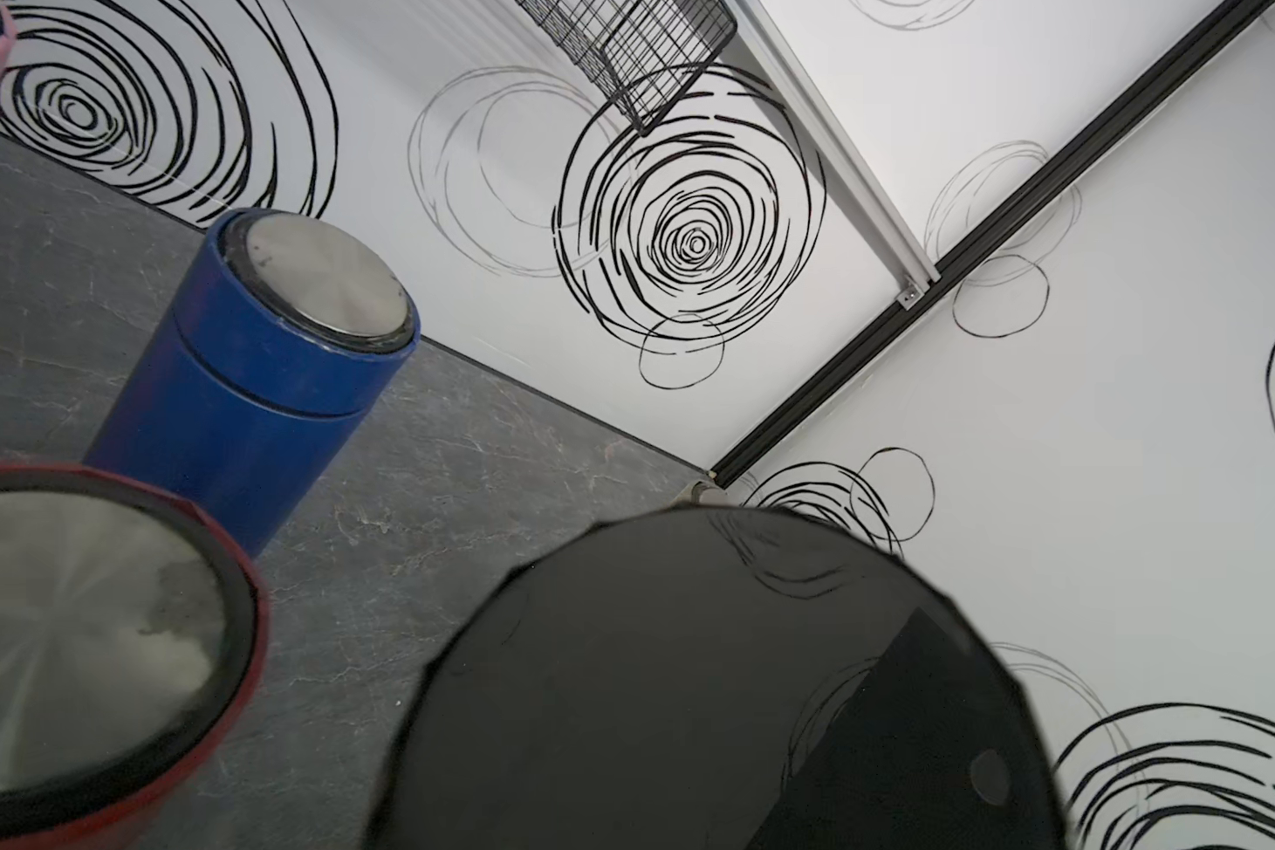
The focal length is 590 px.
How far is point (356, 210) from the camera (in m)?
0.532
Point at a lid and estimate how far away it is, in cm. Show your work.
Pixel: (70, 606)
Edges: (69, 473), (69, 818)
Size in the image = 818 − 473 = 345 px
Real size ≈ 5.6 cm
Distance from the camera = focal length × real size / size in the image = 590 × 5.6 / 345 = 9.6 cm
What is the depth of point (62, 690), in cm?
9.0
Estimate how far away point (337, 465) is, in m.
0.420
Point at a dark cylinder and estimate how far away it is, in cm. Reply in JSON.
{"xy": [284, 336], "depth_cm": 17.4}
